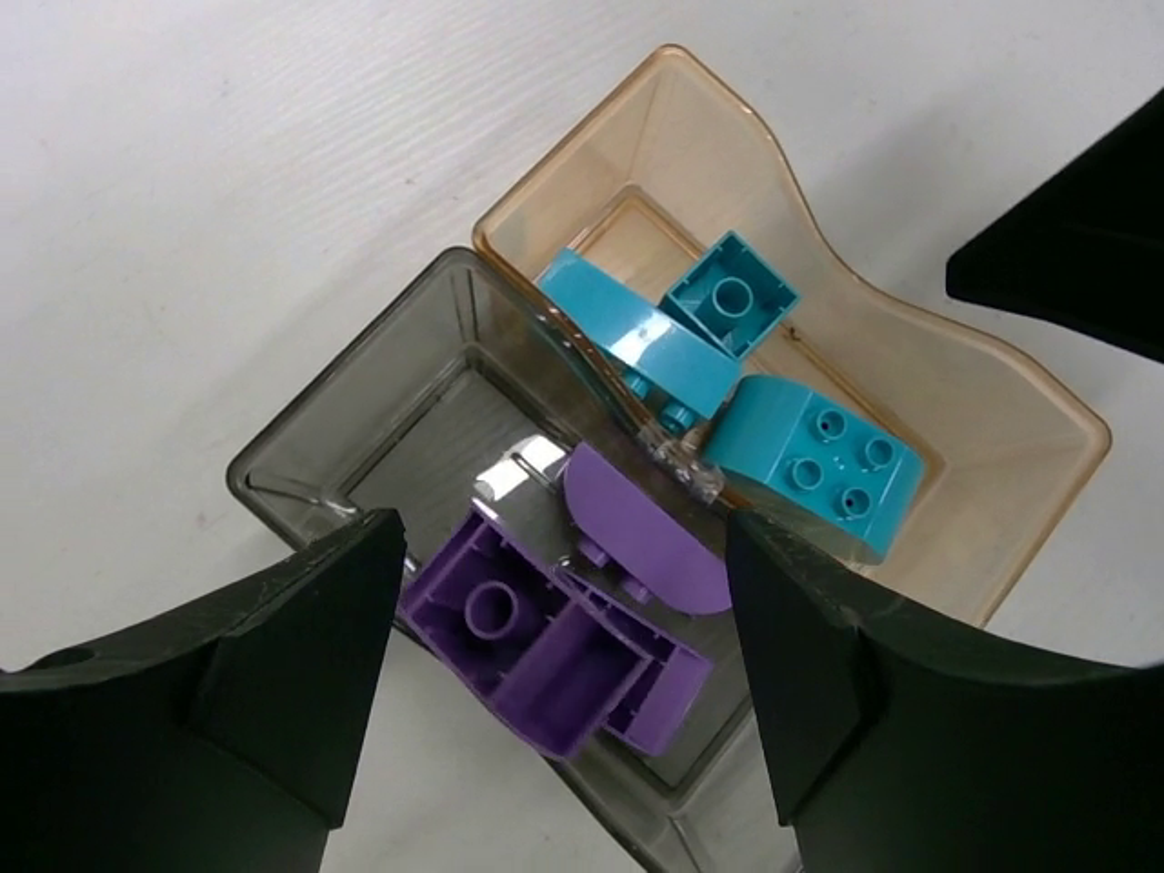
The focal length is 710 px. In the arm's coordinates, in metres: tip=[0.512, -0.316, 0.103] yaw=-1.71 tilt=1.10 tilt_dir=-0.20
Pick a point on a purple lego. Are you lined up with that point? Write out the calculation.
Purple lego: pixel (628, 531)
Where the gripper would land if lowered straight down: (543, 547)
Gap right in the image ≈ 0.022 m
Gap up in the image ≈ 0.003 m
Image right, in the arm's axes = (cos(yaw), sin(yaw)) = (cos(-1.71), sin(-1.71)) = (-0.139, -0.990)
Image up, in the arm's axes = (-sin(yaw), cos(yaw)) = (0.990, -0.139)
Move = gap right × image right + gap up × image up = 0.022 × (-0.139, -0.990) + 0.003 × (0.990, -0.139) = (0.000, -0.022) m
Goal = tip + move = (0.512, -0.316) + (0.000, -0.022) = (0.512, -0.338) m
Distance to move = √(0.000² + (-0.022)²) = 0.022 m
Lined up (within 0.02 m)? 0.022 ≥ 0.02, so no
